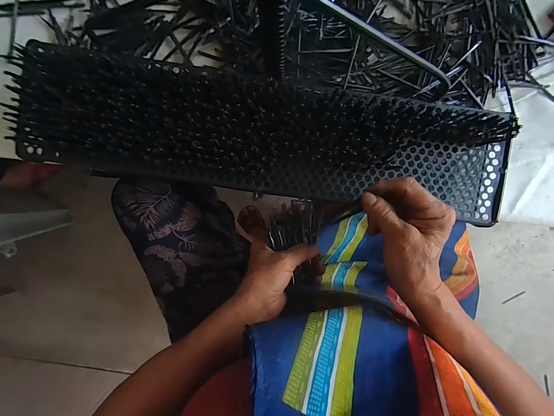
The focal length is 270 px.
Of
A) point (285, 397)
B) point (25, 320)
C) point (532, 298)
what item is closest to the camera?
point (285, 397)

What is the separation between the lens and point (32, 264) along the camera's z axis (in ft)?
3.647

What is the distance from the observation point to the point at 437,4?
38.8 cm

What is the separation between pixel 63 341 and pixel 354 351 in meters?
1.374

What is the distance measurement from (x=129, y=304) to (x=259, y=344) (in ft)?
4.131

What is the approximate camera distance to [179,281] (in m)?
0.391

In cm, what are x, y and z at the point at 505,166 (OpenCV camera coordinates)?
(29.1, -5.2, 33.1)

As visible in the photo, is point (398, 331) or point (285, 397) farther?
point (398, 331)

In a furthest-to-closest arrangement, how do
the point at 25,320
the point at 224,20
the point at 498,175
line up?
the point at 25,320
the point at 224,20
the point at 498,175

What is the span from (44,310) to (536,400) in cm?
149.9

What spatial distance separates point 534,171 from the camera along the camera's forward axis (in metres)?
0.402

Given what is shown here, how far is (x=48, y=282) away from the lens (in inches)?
44.89

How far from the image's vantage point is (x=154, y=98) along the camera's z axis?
12.10 inches

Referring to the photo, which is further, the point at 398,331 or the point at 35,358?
the point at 35,358

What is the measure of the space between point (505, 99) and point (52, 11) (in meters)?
0.688

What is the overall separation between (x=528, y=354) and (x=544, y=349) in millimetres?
65

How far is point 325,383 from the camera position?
0.209 metres

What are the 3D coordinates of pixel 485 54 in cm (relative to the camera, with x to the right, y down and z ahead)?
(30.3, -22.2, 37.8)

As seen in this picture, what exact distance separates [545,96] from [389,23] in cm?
26.2

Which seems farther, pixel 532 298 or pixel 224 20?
pixel 532 298

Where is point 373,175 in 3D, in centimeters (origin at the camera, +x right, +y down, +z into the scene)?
(12.3, -4.1, 33.7)

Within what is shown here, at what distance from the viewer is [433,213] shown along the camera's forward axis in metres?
0.240

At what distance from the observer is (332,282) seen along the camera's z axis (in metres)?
0.414
